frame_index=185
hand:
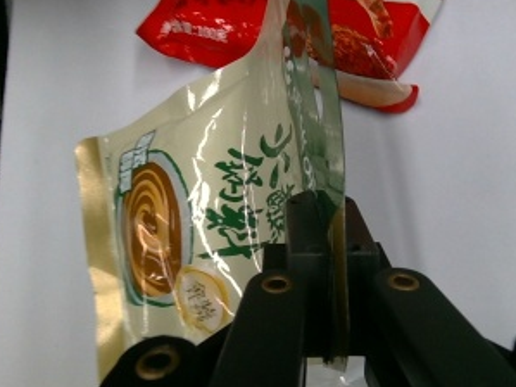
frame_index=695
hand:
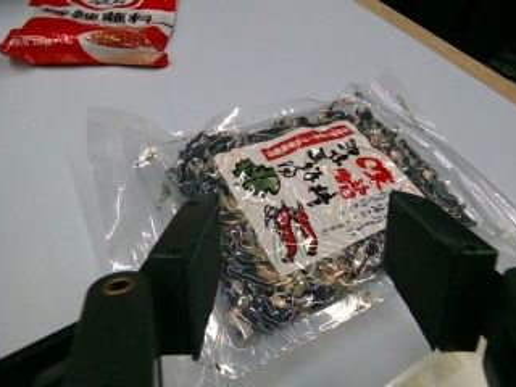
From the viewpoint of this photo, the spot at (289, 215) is 8.7 inches away.
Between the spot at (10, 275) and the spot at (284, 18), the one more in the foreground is the spot at (10, 275).
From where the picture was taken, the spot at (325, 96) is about 12.9 inches away.
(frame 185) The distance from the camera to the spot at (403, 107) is 7.3 inches.
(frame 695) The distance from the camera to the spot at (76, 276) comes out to 8.1 inches.
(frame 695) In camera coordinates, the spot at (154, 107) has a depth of 12.0 inches.
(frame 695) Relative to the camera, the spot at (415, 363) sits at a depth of 7.1 inches.
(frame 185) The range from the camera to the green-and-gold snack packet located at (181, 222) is 7.2 inches.
